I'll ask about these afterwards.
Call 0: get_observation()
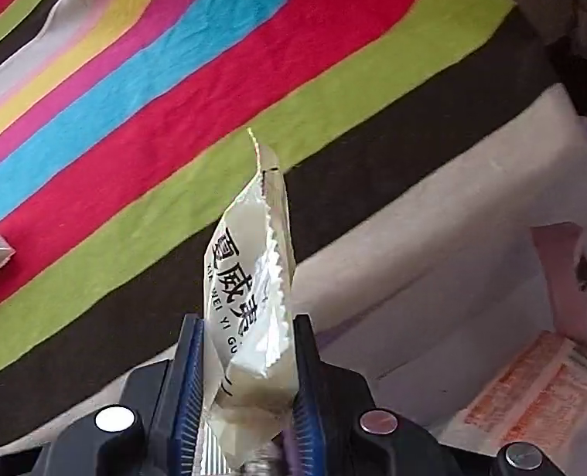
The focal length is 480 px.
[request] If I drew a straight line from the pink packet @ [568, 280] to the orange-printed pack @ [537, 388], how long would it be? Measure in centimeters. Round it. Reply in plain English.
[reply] Somewhere around 6 cm.
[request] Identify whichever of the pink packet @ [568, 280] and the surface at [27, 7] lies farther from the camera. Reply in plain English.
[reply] I think the surface at [27, 7].
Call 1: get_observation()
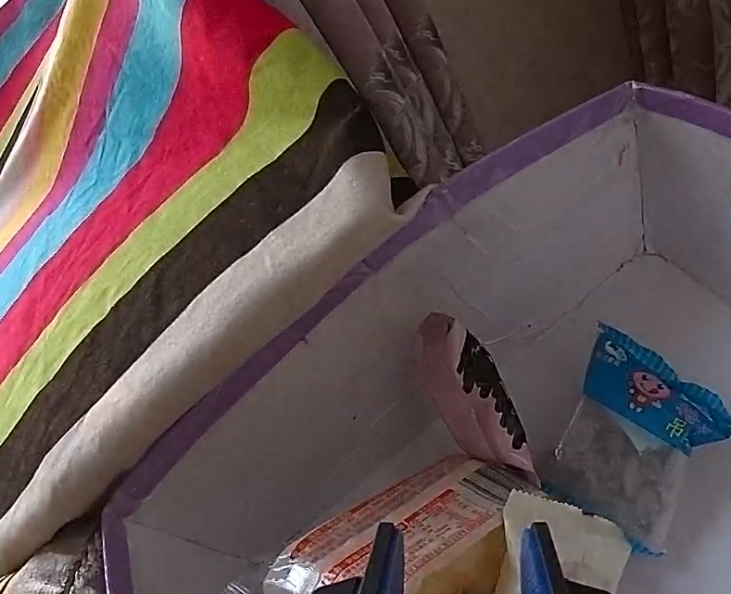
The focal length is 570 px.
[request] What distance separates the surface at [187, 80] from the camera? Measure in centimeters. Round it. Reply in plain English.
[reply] Estimated at 30 cm.
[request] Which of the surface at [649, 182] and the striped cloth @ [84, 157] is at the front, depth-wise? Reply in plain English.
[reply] The surface at [649, 182] is closer to the camera.
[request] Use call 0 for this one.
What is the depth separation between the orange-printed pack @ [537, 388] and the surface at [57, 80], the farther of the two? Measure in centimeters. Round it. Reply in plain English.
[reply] Roughly 15 cm.
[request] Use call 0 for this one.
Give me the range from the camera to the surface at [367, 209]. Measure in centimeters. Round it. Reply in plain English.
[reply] Roughly 20 cm from the viewpoint.
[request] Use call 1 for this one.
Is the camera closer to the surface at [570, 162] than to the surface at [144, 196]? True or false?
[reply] True
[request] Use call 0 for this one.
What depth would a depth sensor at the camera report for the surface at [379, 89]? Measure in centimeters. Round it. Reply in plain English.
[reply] That's 22 cm.
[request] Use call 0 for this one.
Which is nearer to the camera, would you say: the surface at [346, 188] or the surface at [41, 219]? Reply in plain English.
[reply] The surface at [346, 188] is in front.
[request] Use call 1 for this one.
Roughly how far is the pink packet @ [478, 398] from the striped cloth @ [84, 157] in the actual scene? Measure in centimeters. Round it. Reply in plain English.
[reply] 32 cm or so.
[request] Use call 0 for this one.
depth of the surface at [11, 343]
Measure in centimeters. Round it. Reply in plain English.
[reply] Somewhere near 23 cm.
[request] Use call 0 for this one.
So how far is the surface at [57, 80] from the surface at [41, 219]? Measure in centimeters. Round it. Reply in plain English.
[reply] roughly 15 cm
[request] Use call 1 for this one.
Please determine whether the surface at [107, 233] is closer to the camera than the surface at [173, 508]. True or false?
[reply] False
